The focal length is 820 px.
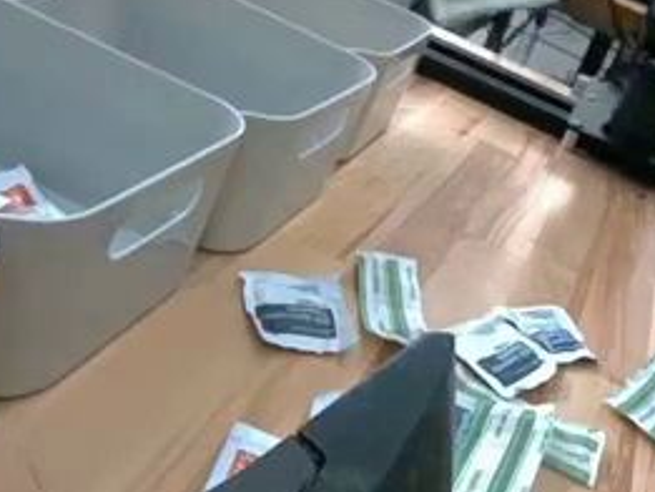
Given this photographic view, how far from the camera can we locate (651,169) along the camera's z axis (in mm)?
702

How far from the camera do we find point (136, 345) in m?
0.343

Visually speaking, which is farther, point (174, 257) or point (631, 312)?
point (631, 312)

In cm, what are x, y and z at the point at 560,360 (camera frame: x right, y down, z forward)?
(12.3, 6.0, 41.3)

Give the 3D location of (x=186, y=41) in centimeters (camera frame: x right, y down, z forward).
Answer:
(-8.2, -12.5, 52.1)

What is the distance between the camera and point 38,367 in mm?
302

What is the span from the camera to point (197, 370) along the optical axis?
341mm

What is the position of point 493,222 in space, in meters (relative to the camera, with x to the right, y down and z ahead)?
(0.112, -0.016, 0.540)

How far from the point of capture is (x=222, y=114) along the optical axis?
0.364 metres

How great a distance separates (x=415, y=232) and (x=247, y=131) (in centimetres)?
16.2

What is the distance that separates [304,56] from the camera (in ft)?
1.602

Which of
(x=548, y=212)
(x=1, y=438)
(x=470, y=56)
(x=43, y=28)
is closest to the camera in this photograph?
(x=1, y=438)

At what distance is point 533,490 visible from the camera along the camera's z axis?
1.079 feet

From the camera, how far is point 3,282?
0.268 m

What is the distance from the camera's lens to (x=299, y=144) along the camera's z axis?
1.309 feet

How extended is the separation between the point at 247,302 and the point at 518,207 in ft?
0.852

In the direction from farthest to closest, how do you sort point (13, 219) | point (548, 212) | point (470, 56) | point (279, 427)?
point (470, 56) > point (548, 212) > point (279, 427) > point (13, 219)

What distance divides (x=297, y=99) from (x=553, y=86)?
36.6 cm

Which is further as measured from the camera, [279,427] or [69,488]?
[279,427]

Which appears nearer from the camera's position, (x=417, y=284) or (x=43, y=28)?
(x=43, y=28)

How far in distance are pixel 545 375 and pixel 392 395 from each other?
0.332 metres

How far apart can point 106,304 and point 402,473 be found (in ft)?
0.843

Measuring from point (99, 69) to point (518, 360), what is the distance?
23.8 cm
